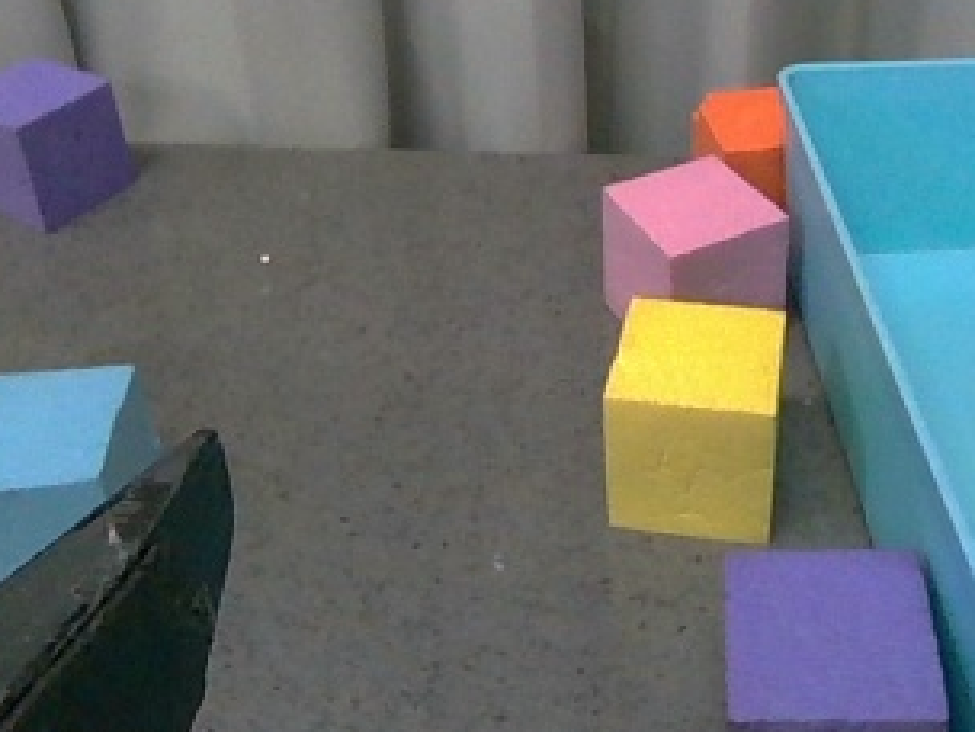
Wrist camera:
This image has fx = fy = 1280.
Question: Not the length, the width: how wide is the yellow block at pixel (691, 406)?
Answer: 5.9 cm, roughly.

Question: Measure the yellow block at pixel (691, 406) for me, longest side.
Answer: My estimate is 8.3 cm.

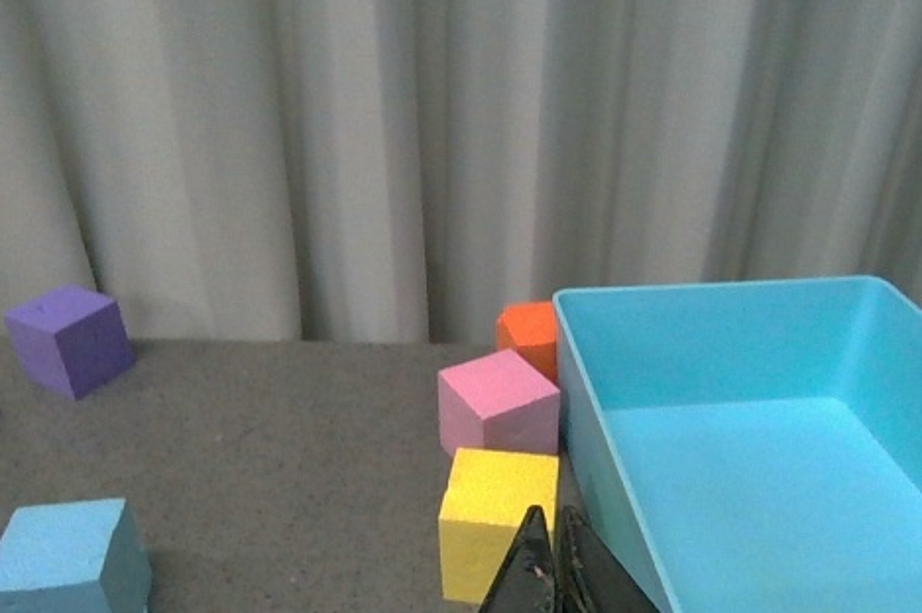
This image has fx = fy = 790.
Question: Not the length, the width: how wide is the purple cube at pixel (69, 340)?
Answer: 8.0 cm, roughly.

